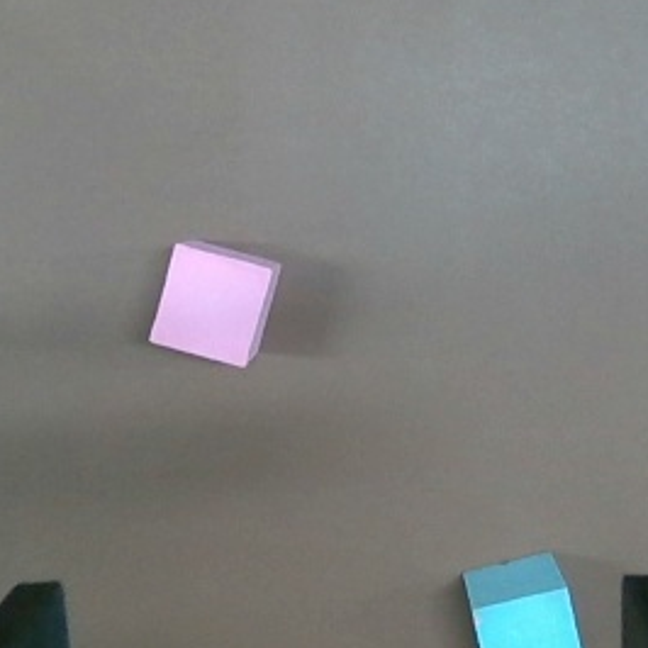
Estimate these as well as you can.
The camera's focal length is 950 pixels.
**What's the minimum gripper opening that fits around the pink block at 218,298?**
2.4 inches

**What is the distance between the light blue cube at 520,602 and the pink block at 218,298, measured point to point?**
10.5 inches

